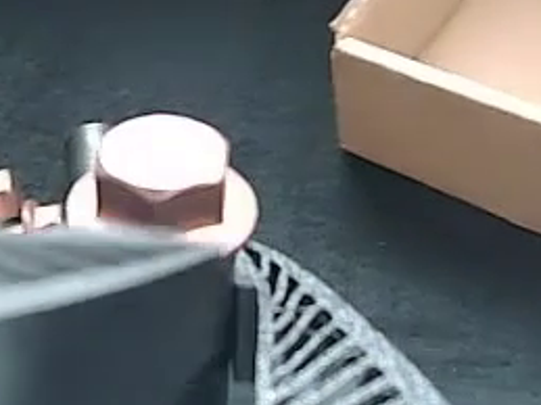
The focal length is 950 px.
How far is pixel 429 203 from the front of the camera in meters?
0.263

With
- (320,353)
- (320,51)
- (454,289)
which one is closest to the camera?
(320,353)

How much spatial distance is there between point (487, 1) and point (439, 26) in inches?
0.82

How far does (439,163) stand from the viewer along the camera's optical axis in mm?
253

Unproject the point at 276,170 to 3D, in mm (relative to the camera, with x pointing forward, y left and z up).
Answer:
(273, -2, 9)

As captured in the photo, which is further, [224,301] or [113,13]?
[113,13]

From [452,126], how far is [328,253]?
0.046 meters

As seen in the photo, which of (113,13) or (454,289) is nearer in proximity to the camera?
(454,289)

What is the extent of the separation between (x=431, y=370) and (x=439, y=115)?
0.061m

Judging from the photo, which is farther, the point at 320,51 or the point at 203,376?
the point at 320,51

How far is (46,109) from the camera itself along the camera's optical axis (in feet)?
0.960

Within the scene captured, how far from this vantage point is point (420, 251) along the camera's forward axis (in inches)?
9.97

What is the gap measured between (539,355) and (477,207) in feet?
0.146

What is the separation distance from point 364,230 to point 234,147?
0.155 feet

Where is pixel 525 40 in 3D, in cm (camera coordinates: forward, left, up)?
(29.4, -7.7, 5.0)

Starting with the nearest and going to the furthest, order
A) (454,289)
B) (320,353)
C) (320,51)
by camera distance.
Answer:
(320,353), (454,289), (320,51)

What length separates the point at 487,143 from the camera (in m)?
0.236

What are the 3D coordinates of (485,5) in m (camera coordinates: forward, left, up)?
(0.305, -0.068, 0.063)

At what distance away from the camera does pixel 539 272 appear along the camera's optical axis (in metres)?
0.247

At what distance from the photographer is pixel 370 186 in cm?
26.8

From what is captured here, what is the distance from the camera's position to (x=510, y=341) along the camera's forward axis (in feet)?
0.773

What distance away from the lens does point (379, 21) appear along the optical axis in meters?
0.259
